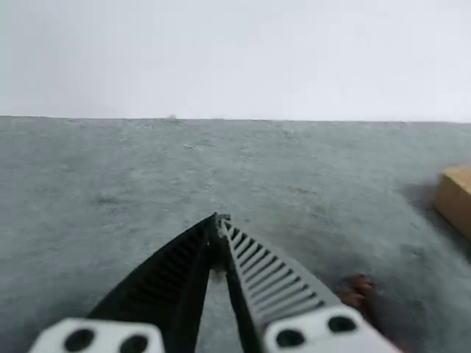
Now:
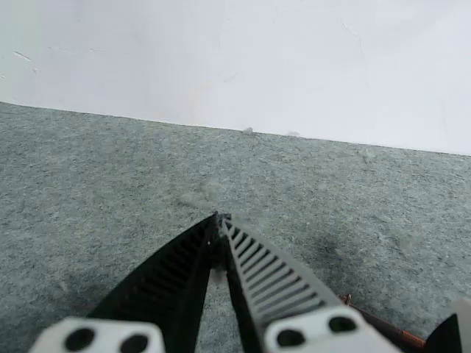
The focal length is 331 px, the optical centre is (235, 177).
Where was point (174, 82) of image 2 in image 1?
[82, 74]
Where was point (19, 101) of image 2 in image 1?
out of view
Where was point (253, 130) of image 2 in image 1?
[176, 117]
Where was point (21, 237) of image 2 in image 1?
out of view
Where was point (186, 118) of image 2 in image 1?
[102, 111]
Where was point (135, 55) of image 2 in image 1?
[34, 48]
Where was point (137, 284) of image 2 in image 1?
on the gripper
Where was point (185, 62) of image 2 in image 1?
[91, 51]
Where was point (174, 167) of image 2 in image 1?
[91, 163]
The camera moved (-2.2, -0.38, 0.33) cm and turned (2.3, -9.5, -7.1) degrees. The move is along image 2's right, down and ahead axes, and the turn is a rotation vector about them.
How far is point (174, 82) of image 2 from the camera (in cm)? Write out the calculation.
In image 1: (82, 74)
Lens distortion: small
Without the rotation = (82, 74) rotated by (-2.3, 9.5, 7.1) degrees = (158, 80)
Shift in x = 158 - 174 = -16 px
Pixels from centre = 158 - 235 = -77 px
Depth = (focal length · move right - pixels from centre · move ahead) / shift = (331 · (-2.2) - (-77) · 0.33) / (-16) = (-728.2 - (-25.41)) / (-16) = -702.79 / (-16) = 43.9 cm
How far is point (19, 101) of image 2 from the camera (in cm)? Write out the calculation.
In image 1: out of view, so can't triangulate
Depth by eye ≈ 47.8 cm
